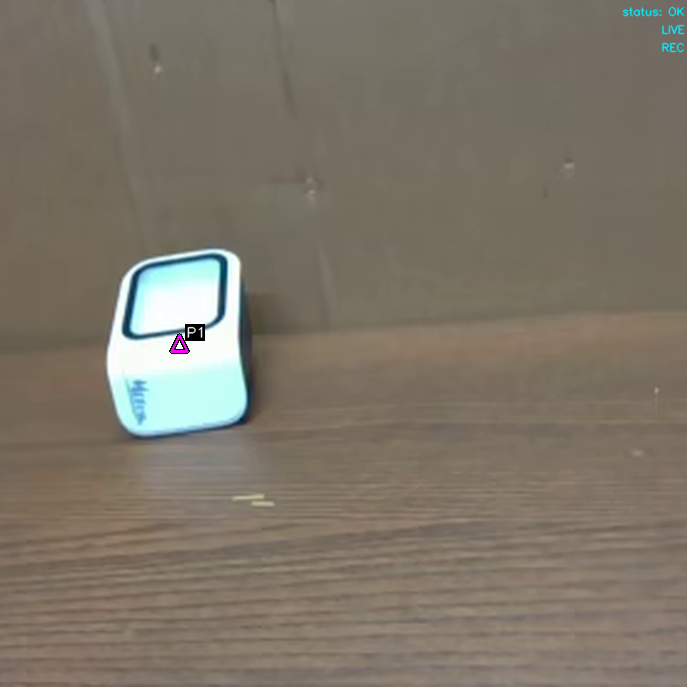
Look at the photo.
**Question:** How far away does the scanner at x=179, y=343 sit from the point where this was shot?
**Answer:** It's 523 millimetres away.

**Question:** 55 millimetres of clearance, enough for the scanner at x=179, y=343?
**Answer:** No

